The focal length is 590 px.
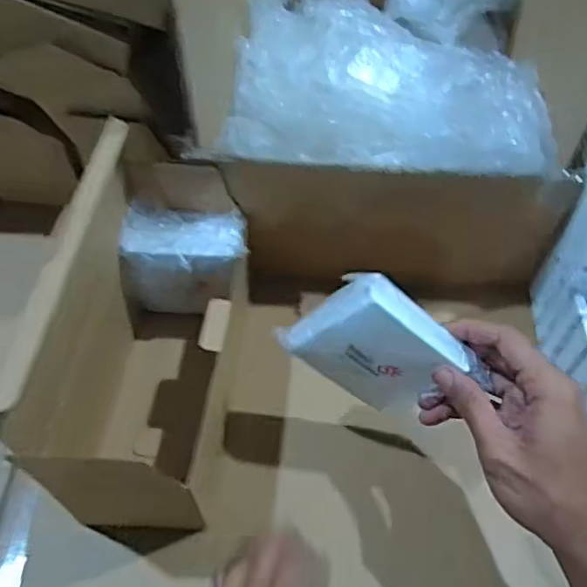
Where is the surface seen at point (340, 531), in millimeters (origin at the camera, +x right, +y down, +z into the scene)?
(36, 164, 441)

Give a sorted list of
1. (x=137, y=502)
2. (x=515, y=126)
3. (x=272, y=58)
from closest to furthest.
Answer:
1. (x=137, y=502)
2. (x=515, y=126)
3. (x=272, y=58)

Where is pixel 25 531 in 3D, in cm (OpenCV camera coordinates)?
(-17.6, 15.5, 44.1)

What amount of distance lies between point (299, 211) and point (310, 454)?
19.2 cm

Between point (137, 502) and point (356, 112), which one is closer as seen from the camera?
point (137, 502)

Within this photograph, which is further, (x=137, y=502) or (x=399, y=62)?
(x=399, y=62)

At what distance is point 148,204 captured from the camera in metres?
0.472

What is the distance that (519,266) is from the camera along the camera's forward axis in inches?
20.95

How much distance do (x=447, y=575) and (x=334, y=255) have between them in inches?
10.32

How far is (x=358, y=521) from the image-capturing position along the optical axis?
1.458 feet

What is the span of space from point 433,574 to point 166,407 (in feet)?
0.756

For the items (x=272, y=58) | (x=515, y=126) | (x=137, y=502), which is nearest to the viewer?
(x=137, y=502)

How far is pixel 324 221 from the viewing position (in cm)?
51.0

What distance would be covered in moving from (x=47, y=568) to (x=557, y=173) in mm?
451

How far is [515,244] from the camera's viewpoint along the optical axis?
529mm

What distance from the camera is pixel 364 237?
52.8 centimetres

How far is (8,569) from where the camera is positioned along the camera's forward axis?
1.420ft

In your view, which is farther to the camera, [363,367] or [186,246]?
[186,246]

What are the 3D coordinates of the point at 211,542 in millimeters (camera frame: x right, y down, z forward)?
(-54, 169, 447)

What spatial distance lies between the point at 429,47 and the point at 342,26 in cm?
8.5

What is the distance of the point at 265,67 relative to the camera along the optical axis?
19.55 inches

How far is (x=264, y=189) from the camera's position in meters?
0.470

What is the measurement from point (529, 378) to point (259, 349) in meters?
0.251
